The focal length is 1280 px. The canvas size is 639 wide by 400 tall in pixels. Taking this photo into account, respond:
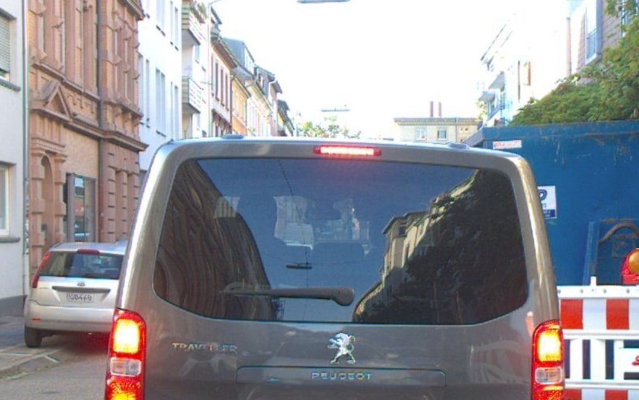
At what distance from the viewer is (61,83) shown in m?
28.5

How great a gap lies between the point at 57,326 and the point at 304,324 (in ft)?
45.6

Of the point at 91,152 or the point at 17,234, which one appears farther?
the point at 91,152

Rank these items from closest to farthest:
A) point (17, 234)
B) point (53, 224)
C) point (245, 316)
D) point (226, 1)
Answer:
point (245, 316) → point (17, 234) → point (53, 224) → point (226, 1)

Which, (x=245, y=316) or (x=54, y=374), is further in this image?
(x=54, y=374)

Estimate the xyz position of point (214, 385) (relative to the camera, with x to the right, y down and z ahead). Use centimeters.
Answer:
(-38, 64, 470)

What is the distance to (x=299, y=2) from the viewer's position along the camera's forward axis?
33.2 metres

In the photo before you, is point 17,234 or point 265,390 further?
point 17,234

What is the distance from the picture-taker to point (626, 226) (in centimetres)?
1190

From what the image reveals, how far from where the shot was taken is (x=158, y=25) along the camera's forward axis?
45121 mm

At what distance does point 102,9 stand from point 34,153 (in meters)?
8.22

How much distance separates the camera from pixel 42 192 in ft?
90.9

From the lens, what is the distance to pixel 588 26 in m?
53.5

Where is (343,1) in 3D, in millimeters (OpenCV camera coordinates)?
(638, -4829, 32992)

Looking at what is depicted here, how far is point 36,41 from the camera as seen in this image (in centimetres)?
2753

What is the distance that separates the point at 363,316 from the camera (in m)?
4.77

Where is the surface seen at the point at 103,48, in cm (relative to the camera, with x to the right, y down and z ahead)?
(-562, -378, 3450)

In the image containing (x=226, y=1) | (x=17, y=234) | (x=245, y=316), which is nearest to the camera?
(x=245, y=316)

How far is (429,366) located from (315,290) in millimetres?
508

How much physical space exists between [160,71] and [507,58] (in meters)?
34.7

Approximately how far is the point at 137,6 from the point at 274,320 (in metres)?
33.6

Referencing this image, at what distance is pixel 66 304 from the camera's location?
18163mm

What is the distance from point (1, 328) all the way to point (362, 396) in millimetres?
18623
